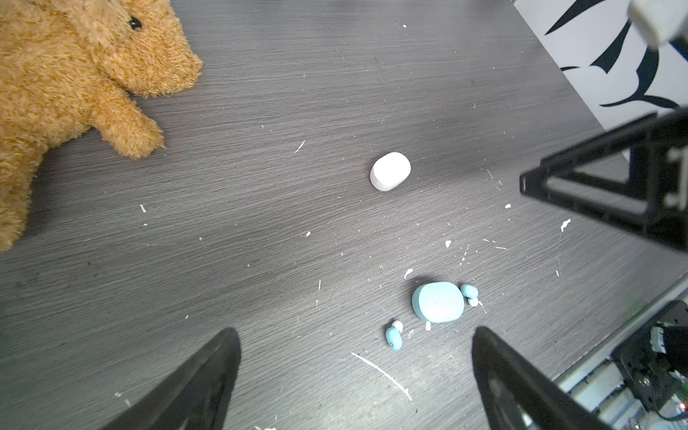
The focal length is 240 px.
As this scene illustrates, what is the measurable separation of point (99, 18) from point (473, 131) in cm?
49.6

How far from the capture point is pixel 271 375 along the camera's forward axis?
23.6 centimetres

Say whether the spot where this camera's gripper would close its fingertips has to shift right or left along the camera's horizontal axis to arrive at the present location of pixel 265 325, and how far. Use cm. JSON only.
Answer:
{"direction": "left", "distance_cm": 9.0}

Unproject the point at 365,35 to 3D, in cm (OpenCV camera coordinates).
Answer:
(2.4, -30.0, 45.6)

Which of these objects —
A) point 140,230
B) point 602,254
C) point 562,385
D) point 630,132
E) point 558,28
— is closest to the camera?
point 630,132

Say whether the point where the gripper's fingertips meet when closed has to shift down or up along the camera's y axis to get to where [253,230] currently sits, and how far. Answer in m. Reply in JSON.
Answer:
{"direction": "up", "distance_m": 0.024}

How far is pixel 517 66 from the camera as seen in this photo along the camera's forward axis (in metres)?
0.548

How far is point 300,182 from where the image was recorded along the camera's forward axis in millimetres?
315

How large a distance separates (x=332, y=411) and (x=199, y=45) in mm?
475

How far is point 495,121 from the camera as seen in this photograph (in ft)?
1.497

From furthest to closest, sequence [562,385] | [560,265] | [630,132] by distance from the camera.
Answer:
[560,265]
[562,385]
[630,132]

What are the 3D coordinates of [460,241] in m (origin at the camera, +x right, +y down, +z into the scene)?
(0.154, 0.048, 0.344)

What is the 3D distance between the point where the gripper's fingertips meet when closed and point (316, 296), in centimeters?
18.8

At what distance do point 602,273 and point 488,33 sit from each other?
1.714 feet

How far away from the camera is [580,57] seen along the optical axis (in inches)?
23.97

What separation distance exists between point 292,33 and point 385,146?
246mm

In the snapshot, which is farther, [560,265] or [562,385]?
[560,265]

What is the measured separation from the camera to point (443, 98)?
0.445 meters

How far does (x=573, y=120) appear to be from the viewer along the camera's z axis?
1.717 ft

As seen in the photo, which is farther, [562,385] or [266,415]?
[562,385]

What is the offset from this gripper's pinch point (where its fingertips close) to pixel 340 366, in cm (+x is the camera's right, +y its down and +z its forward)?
(-1.2, 10.8, 15.9)

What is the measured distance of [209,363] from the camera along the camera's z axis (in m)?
0.077

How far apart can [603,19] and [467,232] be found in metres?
0.642

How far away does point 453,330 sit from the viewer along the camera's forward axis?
296 mm

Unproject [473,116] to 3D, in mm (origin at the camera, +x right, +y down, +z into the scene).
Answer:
(222, -153, 446)

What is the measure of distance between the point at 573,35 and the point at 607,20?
0.065m

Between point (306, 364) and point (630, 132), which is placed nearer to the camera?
point (630, 132)
